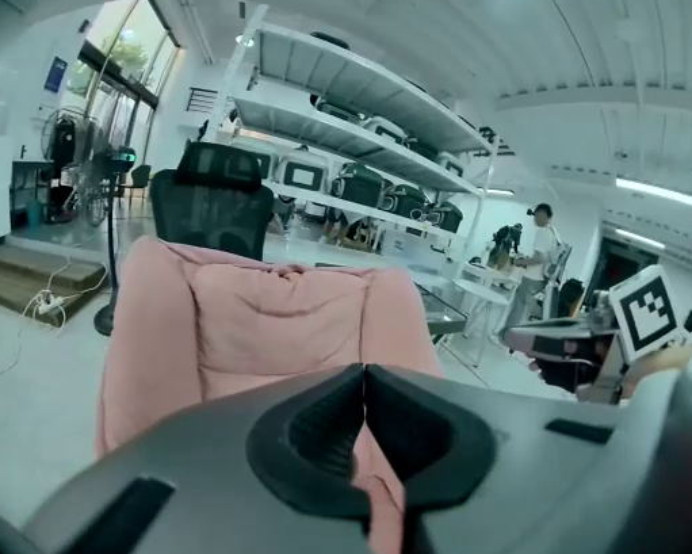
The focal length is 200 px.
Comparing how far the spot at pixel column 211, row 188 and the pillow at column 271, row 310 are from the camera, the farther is the spot at pixel column 211, row 188.
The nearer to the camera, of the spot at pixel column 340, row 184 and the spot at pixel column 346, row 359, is the spot at pixel column 346, row 359.
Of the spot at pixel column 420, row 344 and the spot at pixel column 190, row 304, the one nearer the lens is the spot at pixel column 190, row 304.
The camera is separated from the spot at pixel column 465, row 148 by 1532 mm.
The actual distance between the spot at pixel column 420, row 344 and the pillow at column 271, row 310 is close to 340 mm.
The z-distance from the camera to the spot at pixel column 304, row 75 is 1073 mm.
